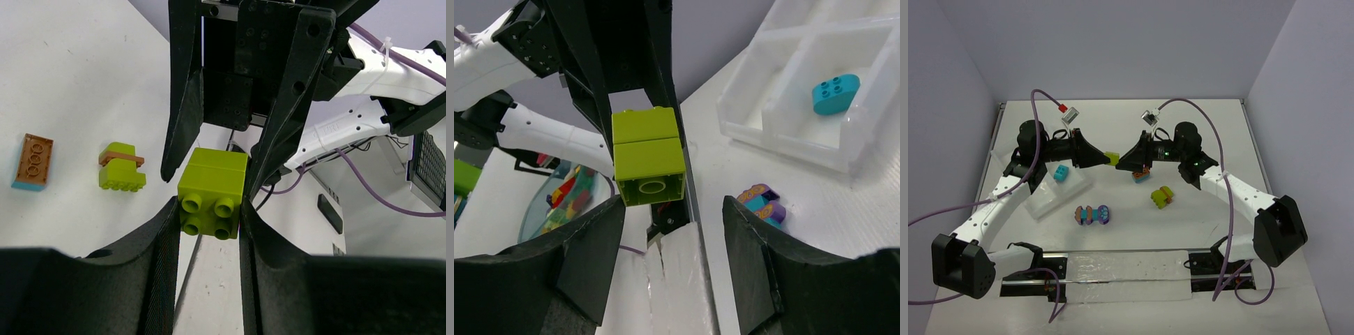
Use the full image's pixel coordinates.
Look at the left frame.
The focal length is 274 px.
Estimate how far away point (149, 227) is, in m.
0.102
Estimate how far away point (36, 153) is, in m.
0.344
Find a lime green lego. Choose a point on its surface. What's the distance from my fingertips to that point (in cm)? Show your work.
Where the fingertips would meet: pixel (211, 201), depth ≈ 14.9 cm
Lime green lego: pixel (211, 190), depth ≈ 12.9 cm
Forward = object depth - fingertip depth = 12.9 - 14.9 = -2.0 cm
Right of the fingertips ≈ 0.1 cm
Down from the fingertips ≈ -0.8 cm
Distance = √(forward² + right² + down²) = √((-2.0)² + 0.1² + (-0.8)²) = 2.2 cm
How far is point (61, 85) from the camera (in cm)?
43.7
